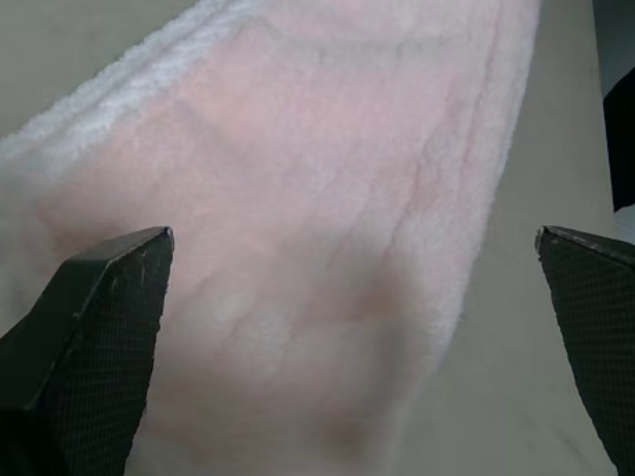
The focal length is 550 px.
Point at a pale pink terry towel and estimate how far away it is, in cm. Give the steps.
Position in the image: (313, 125)
Edge pixels: (99, 75), (480, 240)
Apparent size = √((480 − 99)² + (240 − 75)²) = 415 px
True size ≈ 12.3 cm
Distance from the camera = focal length × true size / apparent size = 550 × 12.3 / 415 = 16.3 cm
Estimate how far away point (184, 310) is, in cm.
11.7
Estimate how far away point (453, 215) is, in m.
0.168
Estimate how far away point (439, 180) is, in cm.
17.2
